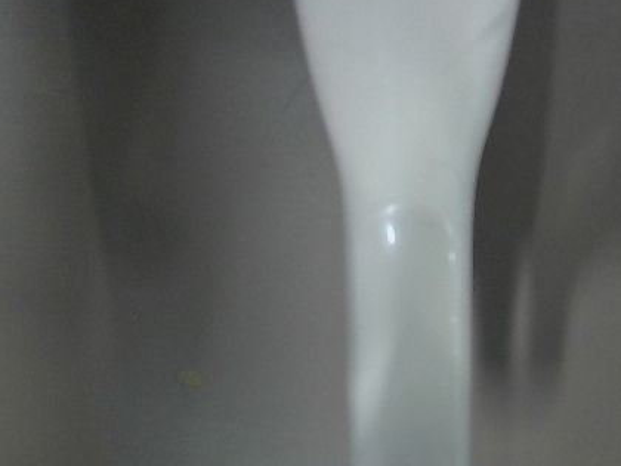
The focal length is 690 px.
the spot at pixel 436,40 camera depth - 130 millimeters
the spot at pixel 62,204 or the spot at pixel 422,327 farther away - The spot at pixel 62,204
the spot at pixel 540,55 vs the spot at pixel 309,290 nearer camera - The spot at pixel 540,55
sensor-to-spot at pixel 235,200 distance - 196 millimeters
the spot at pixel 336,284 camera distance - 207 millimeters
